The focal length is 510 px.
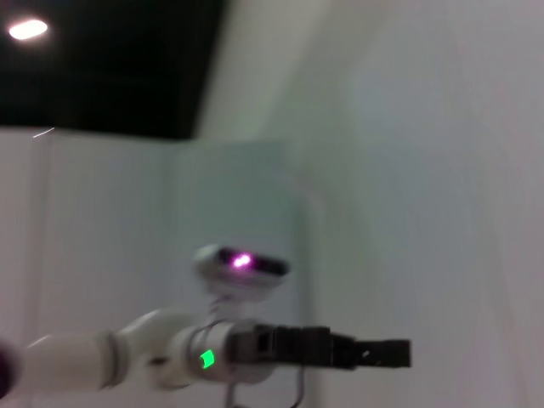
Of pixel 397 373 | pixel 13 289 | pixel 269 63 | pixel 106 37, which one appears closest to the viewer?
pixel 397 373

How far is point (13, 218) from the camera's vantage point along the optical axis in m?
1.487

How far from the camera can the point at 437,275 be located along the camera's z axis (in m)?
0.877

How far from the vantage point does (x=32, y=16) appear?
3774mm

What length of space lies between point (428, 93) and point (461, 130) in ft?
0.401

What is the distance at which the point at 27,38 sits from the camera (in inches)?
155.12

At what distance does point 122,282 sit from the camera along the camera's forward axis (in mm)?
1493

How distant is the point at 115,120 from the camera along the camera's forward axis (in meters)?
4.748

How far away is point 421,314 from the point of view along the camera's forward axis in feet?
3.026

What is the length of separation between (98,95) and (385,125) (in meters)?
3.924

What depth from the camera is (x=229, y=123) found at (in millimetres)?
2926

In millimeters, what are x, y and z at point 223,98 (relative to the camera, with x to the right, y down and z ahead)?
(-330, -663, 3155)

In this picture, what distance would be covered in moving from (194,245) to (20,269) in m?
0.482

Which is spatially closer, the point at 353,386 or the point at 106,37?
the point at 353,386

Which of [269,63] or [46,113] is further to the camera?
[46,113]

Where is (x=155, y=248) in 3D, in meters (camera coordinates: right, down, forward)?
(-0.362, 0.126, 1.529)

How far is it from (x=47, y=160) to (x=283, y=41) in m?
0.916

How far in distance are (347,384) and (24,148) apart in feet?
3.744

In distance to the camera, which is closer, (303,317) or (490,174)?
(490,174)

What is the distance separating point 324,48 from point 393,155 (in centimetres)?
54.6

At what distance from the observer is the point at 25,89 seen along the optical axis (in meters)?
4.385

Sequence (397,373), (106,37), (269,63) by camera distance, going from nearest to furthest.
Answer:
(397,373) → (269,63) → (106,37)

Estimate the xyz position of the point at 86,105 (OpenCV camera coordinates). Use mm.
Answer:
(-1692, -888, 4579)
